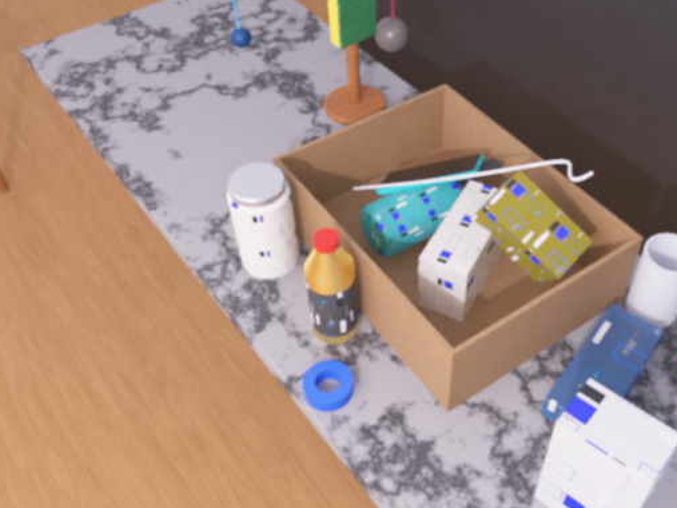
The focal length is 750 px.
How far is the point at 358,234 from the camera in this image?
109.7 cm

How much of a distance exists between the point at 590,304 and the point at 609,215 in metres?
0.115

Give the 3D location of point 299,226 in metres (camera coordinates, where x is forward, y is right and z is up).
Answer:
(1.073, -0.054, 0.039)

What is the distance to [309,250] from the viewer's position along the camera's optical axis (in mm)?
1085

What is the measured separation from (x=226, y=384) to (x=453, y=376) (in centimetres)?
98.5

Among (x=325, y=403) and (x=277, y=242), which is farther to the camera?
(x=277, y=242)

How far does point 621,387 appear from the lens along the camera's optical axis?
2.815 ft

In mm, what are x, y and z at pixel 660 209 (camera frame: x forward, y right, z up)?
(1301, 575, 80)

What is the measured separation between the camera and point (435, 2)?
1576mm

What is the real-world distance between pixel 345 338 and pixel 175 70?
2.305ft

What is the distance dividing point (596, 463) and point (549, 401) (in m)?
0.167

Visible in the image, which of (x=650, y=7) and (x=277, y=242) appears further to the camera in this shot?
(x=650, y=7)

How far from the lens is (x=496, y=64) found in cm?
150.4

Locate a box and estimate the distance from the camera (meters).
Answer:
(606, 358), 0.886 meters

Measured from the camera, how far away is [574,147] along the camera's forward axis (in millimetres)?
1418

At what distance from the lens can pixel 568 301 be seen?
0.890m

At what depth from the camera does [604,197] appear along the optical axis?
141.2 centimetres

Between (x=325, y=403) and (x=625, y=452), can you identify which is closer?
(x=625, y=452)
